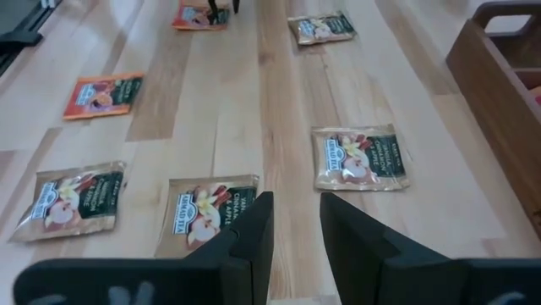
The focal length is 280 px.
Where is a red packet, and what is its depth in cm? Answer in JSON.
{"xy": [104, 94], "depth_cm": 30.2}
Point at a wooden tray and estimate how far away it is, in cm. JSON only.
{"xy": [493, 59], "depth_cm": 24.1}
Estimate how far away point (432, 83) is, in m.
0.294
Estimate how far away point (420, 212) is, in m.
0.211
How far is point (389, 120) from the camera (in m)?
0.266
